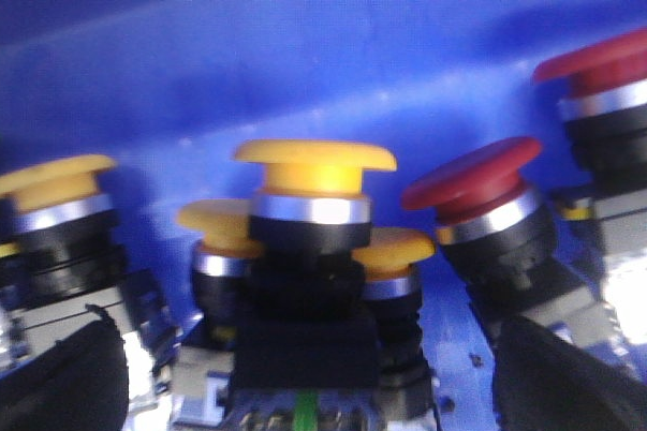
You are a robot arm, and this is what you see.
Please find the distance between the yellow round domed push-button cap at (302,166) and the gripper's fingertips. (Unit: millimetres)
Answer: Around 48 millimeters
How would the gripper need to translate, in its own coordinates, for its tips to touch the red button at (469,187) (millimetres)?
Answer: Right: 41 millimeters / up: 38 millimeters / forward: 26 millimeters
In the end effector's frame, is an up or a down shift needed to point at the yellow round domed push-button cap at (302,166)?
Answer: Up
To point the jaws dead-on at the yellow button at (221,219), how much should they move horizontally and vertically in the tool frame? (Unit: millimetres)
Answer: Left: 21 millimeters / up: 28 millimeters
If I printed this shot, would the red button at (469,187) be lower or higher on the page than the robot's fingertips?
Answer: Higher
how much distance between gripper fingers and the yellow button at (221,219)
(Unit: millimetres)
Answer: Around 48 millimeters
